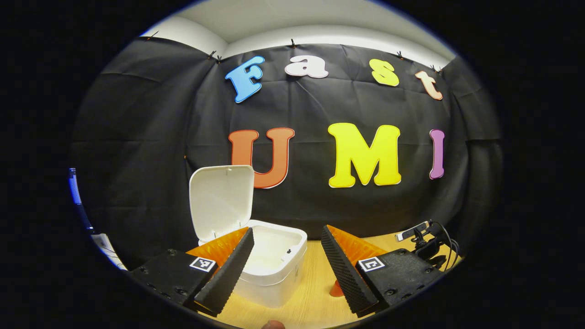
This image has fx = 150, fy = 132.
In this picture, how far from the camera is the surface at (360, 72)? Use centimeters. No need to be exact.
58 cm
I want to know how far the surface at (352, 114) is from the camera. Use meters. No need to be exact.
0.58 m
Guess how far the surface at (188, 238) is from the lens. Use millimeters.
571 mm
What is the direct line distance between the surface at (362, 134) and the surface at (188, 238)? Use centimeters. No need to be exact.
107 cm
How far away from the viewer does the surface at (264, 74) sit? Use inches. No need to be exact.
26 in
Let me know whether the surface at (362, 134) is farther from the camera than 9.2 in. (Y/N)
Y
